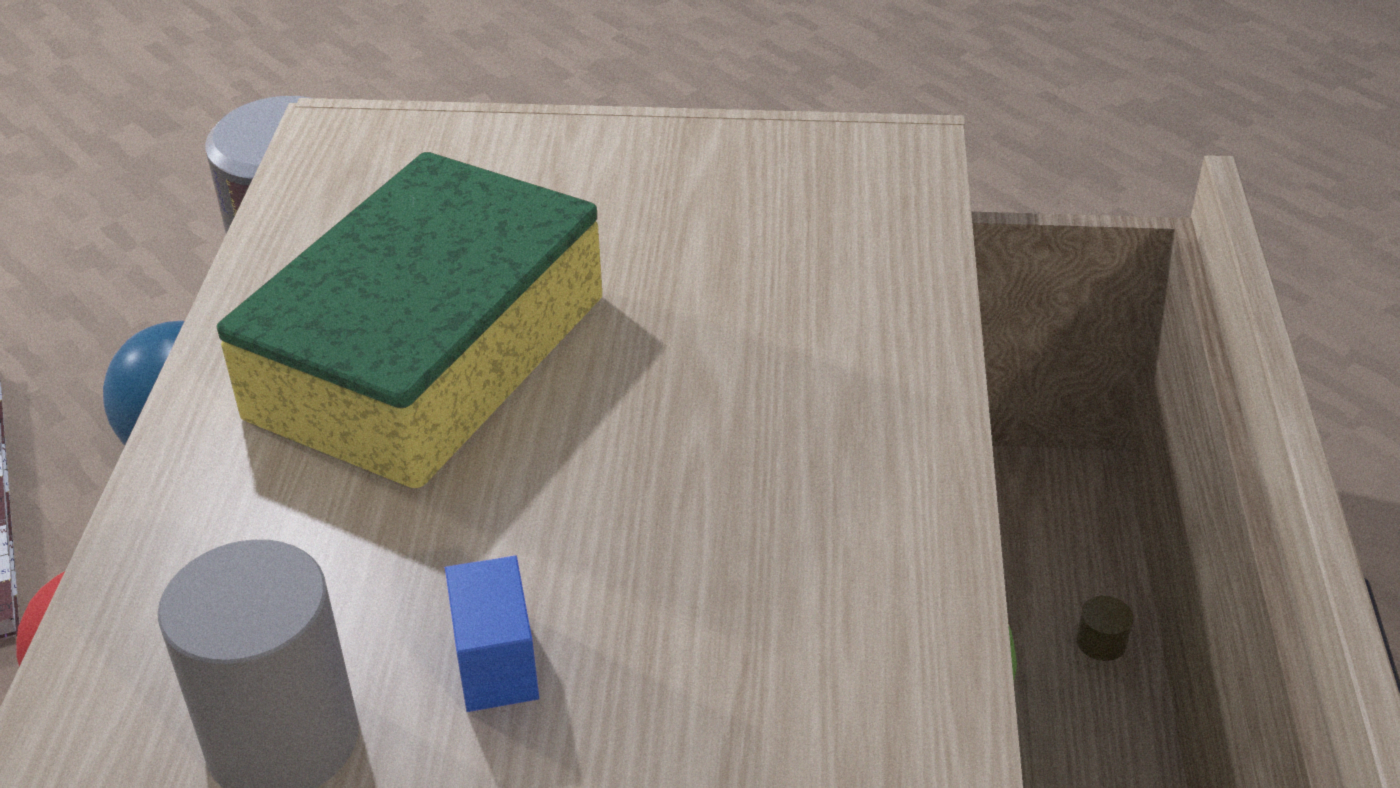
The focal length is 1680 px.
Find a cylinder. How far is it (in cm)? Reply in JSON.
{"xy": [260, 665], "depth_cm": 39.7}
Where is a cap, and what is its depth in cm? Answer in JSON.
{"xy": [1104, 628], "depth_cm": 66.0}
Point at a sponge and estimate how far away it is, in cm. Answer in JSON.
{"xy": [414, 316], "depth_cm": 51.7}
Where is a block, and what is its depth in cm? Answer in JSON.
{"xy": [492, 633], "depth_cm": 43.9}
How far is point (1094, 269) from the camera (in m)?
0.695
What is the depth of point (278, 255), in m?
0.609
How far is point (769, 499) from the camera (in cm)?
51.2
